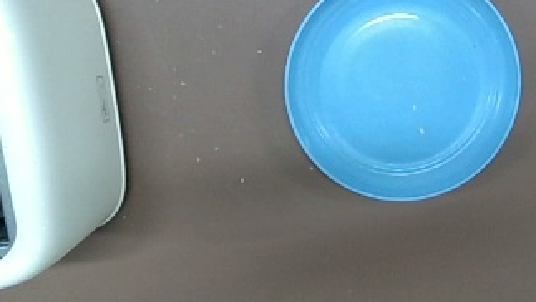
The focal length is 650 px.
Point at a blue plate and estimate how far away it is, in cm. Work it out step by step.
Position in the image: (405, 67)
Opposite edges: (286, 82), (520, 82)
Size in the image = 520 - 286 = 234 px
Physical size ~ 19.8 cm
Depth = focal length * physical size / size in the image = 650 * 19.8 / 234 = 55.0 cm
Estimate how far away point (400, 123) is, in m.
0.563
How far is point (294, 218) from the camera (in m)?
0.583
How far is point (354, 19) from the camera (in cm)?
54.4
